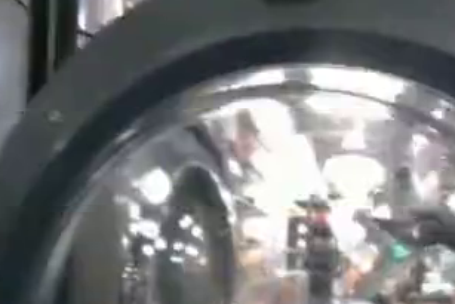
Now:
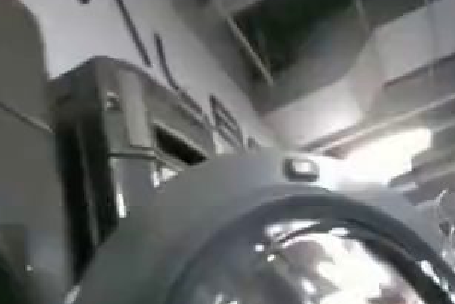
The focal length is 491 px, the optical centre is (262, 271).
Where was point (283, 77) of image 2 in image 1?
out of view
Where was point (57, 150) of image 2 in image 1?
[30, 17]
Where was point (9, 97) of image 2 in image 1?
out of view
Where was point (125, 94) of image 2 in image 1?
out of view
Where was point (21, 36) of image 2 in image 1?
out of view
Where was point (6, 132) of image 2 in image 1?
out of view
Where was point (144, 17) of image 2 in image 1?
out of view
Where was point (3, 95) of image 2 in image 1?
out of view
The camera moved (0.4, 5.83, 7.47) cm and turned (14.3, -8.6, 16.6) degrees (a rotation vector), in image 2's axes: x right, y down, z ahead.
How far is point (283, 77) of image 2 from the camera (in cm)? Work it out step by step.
Same point in image 1: out of view, so can't triangulate
Depth ~ 535.9 cm
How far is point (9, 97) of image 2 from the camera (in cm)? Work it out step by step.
Same point in image 1: out of view, so can't triangulate
Depth ~ 41.9 cm
